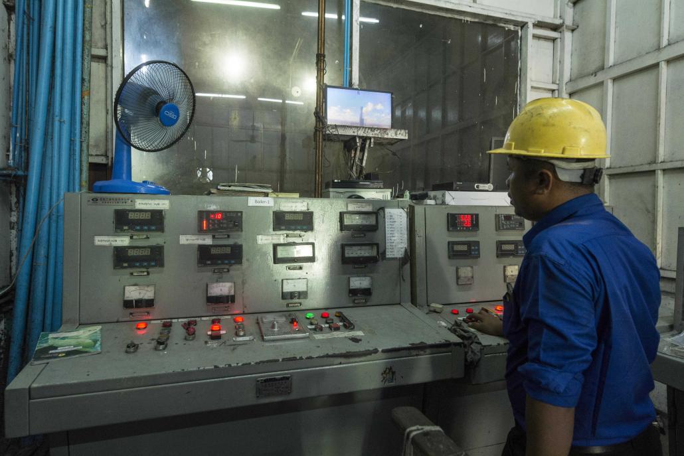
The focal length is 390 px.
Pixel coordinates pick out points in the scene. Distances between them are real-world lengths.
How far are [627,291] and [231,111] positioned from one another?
88.4 inches

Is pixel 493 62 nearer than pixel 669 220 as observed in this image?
No

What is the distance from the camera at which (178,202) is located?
150 cm

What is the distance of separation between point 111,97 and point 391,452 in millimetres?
2327

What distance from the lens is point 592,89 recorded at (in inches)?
118

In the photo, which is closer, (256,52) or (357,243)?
(357,243)

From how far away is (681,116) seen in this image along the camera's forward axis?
2.41m

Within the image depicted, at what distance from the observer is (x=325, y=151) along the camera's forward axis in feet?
8.70

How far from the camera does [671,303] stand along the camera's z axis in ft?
8.13

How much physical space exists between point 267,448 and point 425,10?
9.65 feet

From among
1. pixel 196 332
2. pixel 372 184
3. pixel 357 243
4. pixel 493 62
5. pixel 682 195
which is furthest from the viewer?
pixel 493 62

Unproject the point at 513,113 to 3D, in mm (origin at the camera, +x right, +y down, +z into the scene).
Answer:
(1374, -918, 3148)

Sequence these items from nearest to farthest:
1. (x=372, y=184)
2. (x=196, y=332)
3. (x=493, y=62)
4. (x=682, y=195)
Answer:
(x=196, y=332) → (x=372, y=184) → (x=682, y=195) → (x=493, y=62)

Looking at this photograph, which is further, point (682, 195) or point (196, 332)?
point (682, 195)

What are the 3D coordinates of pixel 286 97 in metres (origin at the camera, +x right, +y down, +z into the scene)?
(-0.36, -0.85, 2.56)

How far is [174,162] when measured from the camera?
2346 mm

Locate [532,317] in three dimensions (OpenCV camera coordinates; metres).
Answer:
(0.38, 0.18, 0.79)

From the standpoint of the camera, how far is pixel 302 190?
2.60 metres

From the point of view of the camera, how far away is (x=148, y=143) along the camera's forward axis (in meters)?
1.60

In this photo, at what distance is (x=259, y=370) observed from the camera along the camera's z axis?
45.4 inches

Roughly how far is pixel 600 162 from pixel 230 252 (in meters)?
2.75

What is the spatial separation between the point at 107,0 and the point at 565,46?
10.7ft

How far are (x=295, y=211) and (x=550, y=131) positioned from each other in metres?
0.99
